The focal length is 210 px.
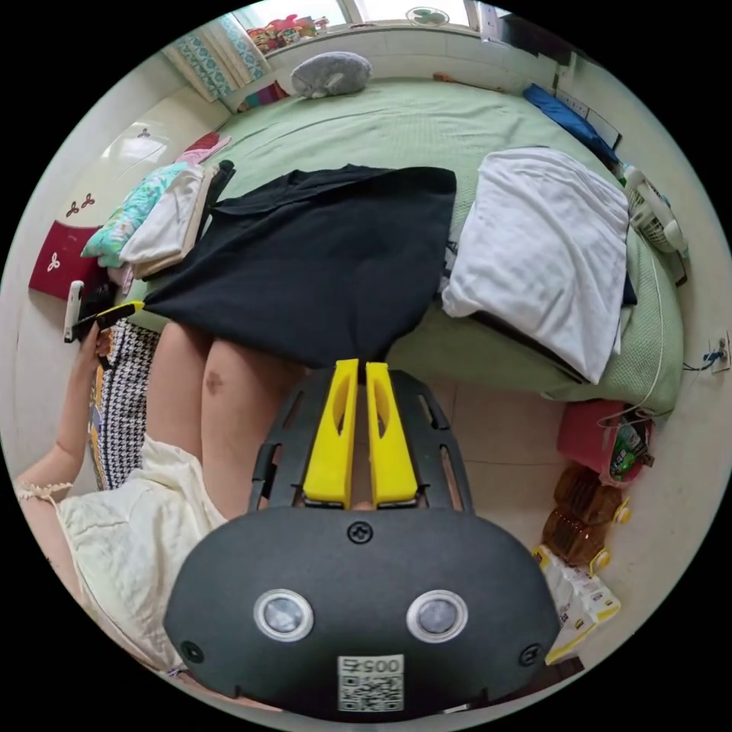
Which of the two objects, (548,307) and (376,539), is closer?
(376,539)

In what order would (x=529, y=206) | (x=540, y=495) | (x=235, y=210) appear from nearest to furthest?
(x=529, y=206)
(x=235, y=210)
(x=540, y=495)

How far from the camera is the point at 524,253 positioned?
18.6 centimetres

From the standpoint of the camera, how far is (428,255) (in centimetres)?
23.9

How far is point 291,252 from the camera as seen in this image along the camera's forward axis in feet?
0.92

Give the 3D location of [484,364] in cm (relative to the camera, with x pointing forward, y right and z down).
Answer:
(26.3, 15.7, -0.6)

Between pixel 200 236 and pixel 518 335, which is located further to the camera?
pixel 200 236

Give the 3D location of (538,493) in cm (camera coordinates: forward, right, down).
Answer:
(55.6, 63.6, 46.7)

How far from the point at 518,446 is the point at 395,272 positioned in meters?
0.72

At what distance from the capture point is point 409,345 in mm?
278

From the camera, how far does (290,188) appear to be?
31.1 cm

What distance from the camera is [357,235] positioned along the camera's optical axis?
10.25 inches

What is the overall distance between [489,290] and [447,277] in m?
0.06

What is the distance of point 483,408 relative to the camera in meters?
0.64

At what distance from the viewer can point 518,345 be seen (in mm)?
228

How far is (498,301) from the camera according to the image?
7.81 inches

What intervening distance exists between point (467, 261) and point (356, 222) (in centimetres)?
16.5

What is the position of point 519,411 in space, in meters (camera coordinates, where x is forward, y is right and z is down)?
(0.613, 0.518, 0.147)

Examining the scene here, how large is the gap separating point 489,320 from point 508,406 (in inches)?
21.45

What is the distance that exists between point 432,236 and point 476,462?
67.7 cm

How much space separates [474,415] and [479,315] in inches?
20.23

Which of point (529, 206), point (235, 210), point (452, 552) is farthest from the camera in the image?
point (235, 210)

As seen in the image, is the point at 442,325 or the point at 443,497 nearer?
the point at 443,497
